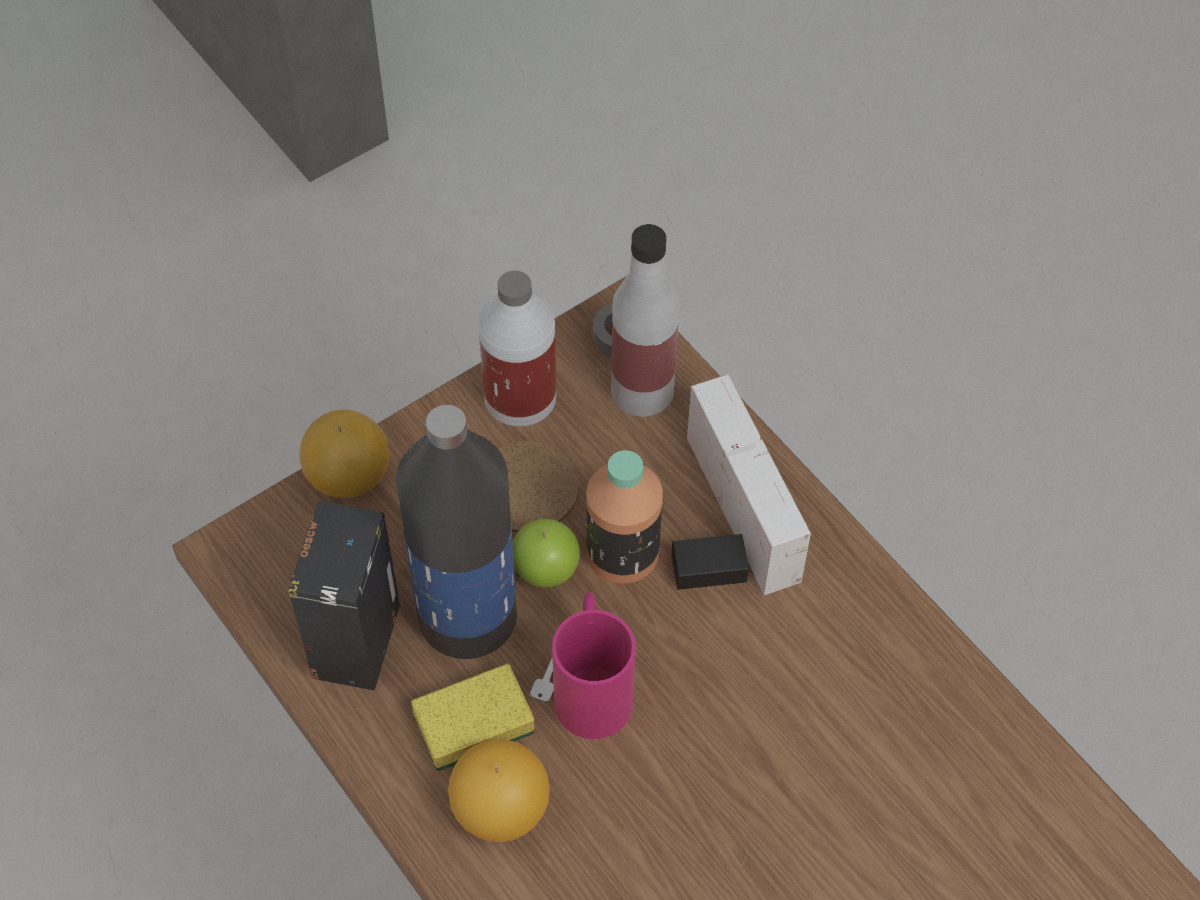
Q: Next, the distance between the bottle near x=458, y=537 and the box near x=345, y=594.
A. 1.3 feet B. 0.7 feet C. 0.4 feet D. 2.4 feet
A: C. 0.4 feet
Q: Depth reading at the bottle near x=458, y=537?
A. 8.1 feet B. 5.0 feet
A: B. 5.0 feet
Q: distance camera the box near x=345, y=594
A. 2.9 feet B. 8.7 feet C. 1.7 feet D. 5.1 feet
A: D. 5.1 feet
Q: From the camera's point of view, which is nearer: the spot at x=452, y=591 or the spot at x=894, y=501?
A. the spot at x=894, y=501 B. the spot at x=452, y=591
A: B. the spot at x=452, y=591
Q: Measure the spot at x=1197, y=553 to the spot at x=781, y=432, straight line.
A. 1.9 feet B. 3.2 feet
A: A. 1.9 feet
